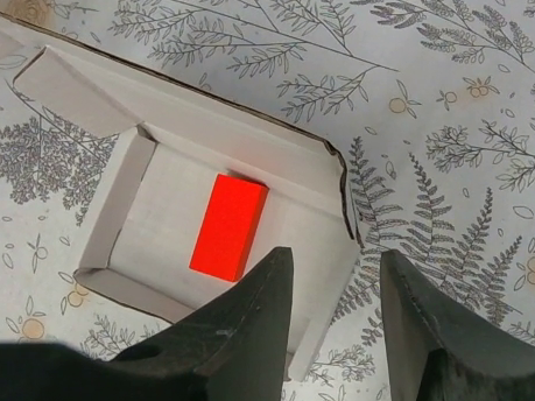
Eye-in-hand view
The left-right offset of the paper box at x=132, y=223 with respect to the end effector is 11.0 cm left.
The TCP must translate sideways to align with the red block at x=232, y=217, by 5.2 cm left.
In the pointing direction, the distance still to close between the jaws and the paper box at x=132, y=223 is 8.1 cm.
